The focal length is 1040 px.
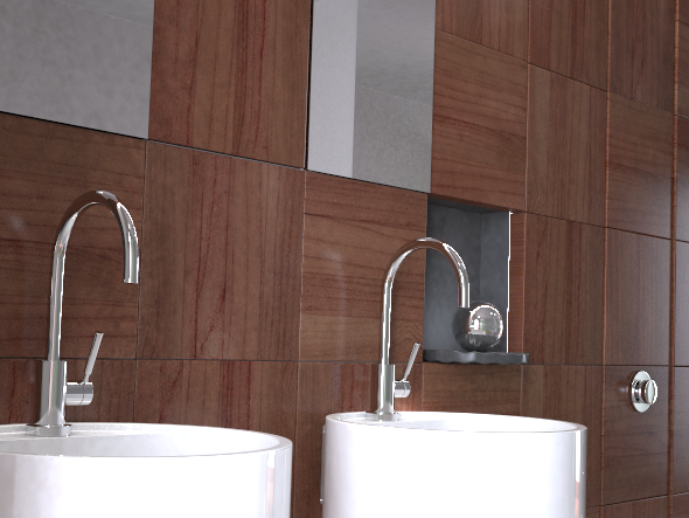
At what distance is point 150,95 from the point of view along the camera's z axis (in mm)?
1514

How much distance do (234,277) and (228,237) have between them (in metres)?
0.06

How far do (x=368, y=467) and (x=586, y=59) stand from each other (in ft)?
4.13

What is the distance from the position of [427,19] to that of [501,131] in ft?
0.99

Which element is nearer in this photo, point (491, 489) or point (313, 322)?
point (491, 489)

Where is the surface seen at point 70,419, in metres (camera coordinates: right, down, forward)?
(-0.37, 0.22, 1.41)

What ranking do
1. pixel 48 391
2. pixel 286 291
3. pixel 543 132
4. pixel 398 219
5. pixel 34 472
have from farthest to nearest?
pixel 543 132 > pixel 398 219 > pixel 286 291 > pixel 48 391 > pixel 34 472

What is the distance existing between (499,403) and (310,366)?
53cm

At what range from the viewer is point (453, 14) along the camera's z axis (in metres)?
2.03

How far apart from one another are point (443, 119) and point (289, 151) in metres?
0.41

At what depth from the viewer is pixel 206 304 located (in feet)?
5.17

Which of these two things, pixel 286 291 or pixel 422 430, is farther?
pixel 286 291

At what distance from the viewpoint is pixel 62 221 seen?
1327 mm

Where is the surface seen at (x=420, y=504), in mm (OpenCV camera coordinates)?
(108, 346, 1458)

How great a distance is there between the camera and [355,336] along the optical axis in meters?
1.80

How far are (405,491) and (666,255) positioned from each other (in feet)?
4.52

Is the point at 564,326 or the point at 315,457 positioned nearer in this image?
the point at 315,457

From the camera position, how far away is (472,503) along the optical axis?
1447mm

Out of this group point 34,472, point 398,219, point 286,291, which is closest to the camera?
point 34,472

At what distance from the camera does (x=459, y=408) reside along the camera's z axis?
6.56 ft

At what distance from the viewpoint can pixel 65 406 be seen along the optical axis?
133 cm

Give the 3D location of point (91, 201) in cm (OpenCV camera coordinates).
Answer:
(-31, -7, 128)

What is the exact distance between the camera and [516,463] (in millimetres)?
1464
